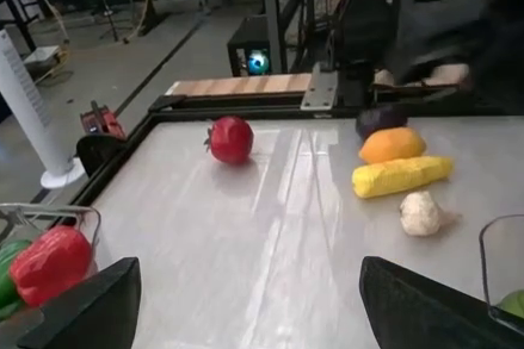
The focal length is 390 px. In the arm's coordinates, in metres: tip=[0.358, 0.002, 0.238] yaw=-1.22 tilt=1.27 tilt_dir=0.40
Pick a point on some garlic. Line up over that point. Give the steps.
Garlic: at (417, 214)
Spot straight below the gripper: below the picture
Offset right in the picture ~ 0.167 m
Offset up in the picture ~ 0.237 m
Picture right, in the arm's axes = (cos(yaw), sin(yaw)) = (cos(-1.22), sin(-1.22)) = (0.344, -0.939)
Picture up, in the arm's axes = (-sin(yaw), cos(yaw)) = (0.939, 0.344)
Move = offset right * picture right + offset up * picture up = 0.167 * (0.344, -0.939) + 0.237 * (0.939, 0.344) = (0.280, -0.075) m
New position = tip + move = (0.358, 0.002) + (0.280, -0.075) = (0.638, -0.073) m
Length of the move = sqrt(0.280**2 + (-0.075)**2) = 0.290 m
Already lined up (within 0.02 m)? 0.290 >= 0.02, so no
